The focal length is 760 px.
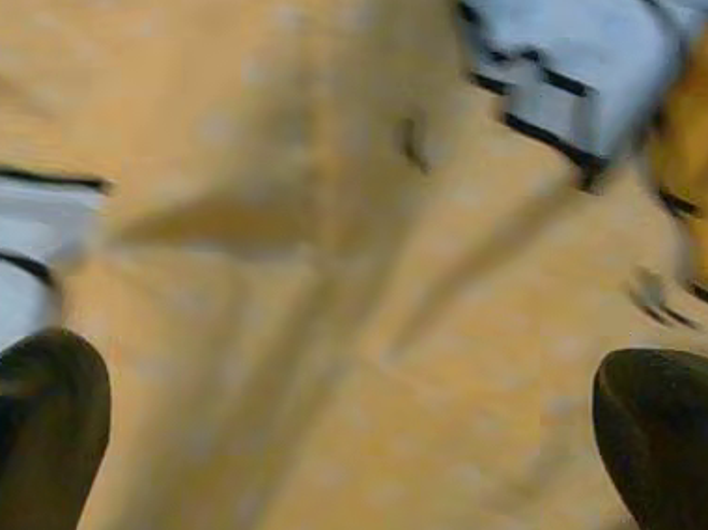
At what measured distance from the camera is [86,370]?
0.093 m

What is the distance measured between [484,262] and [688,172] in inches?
3.74

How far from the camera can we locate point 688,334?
0.946 ft

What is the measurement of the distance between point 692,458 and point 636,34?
0.875 ft

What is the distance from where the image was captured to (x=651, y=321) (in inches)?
11.26

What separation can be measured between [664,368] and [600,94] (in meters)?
0.238

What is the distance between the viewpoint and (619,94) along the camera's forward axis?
0.310m

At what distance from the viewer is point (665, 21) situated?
1.038ft

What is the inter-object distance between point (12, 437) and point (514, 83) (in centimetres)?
27.3

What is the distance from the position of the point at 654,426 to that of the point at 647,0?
0.883ft

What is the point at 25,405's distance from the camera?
73 millimetres

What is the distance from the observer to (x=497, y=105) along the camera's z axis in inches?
12.05

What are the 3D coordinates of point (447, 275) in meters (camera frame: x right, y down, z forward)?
(0.032, 0.004, 0.270)

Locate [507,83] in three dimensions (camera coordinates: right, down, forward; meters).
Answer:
(0.060, -0.071, 0.308)

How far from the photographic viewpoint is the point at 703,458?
0.265 ft

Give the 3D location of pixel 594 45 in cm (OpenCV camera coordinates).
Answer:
(9.5, -8.6, 31.2)

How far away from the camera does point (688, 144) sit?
30.9cm
